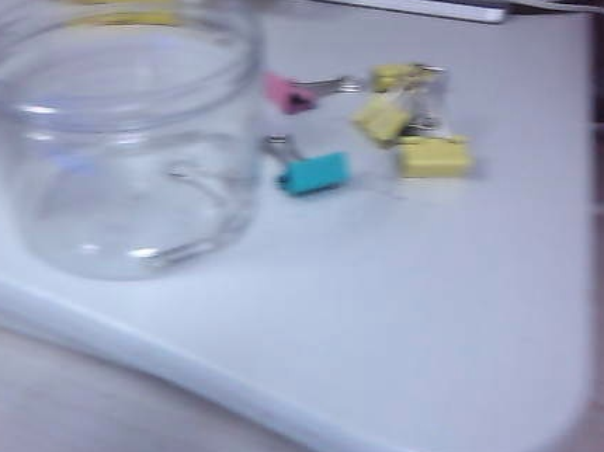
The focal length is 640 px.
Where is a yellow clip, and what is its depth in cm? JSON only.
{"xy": [426, 156], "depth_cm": 26.3}
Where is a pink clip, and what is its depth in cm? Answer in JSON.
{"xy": [292, 98], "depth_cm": 31.1}
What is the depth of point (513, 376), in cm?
19.0
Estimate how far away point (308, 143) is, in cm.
28.7
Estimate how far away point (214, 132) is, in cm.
21.2
